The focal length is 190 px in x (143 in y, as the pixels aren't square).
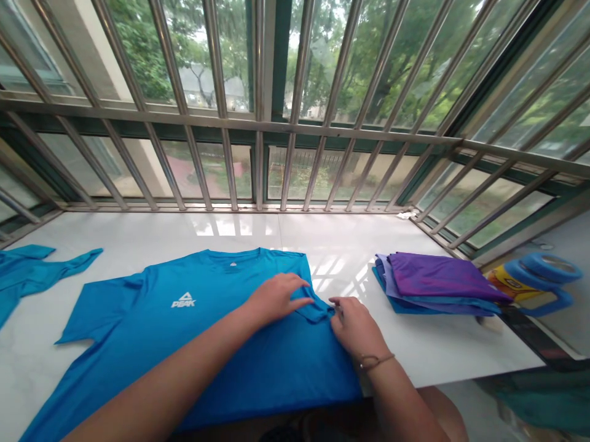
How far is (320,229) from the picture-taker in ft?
3.21

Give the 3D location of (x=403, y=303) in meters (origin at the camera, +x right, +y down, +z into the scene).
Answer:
(0.274, 0.276, 0.493)

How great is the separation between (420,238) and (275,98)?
878 millimetres

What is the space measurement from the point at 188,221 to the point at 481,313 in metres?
0.97

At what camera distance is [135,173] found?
2.016 feet

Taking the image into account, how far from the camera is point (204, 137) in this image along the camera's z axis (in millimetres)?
611

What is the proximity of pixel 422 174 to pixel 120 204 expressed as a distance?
49.32 inches

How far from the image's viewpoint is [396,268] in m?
0.50

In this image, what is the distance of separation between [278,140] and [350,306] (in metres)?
0.69

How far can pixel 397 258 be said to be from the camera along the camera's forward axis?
1.737 ft

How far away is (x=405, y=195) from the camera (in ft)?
3.10

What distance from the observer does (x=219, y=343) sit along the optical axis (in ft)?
0.98

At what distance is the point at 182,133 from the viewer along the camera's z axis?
589 millimetres

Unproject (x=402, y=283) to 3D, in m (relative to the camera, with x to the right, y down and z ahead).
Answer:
(0.257, 0.198, 0.466)

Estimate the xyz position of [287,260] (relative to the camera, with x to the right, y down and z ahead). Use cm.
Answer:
(-2.5, 16.4, 61.4)

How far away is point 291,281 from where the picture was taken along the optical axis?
1.423 ft
